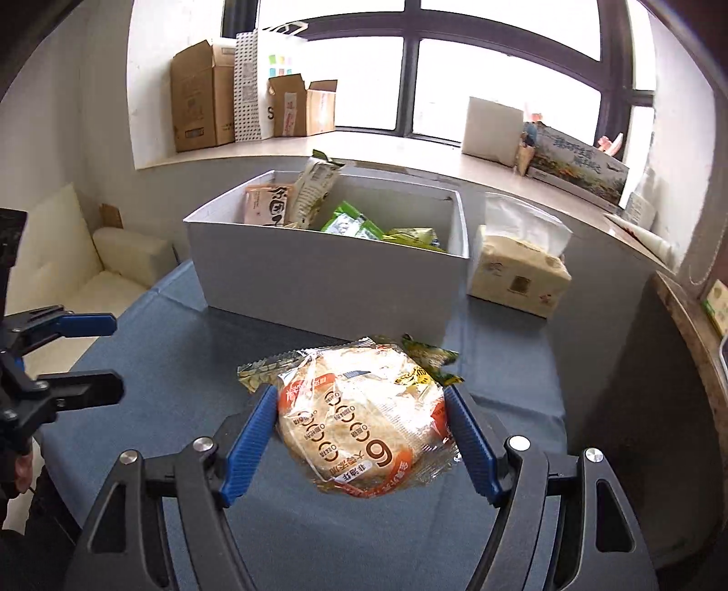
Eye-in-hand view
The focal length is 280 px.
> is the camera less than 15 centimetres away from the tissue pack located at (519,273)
no
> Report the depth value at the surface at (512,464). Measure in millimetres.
Close to 68 millimetres.
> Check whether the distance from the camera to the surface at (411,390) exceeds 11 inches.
no
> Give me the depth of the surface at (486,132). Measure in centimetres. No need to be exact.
Approximately 58 centimetres.
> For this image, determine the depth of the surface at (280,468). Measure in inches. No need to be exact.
It's roughly 7 inches from the lens.
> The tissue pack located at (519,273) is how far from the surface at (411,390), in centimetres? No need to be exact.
Roughly 28 centimetres.
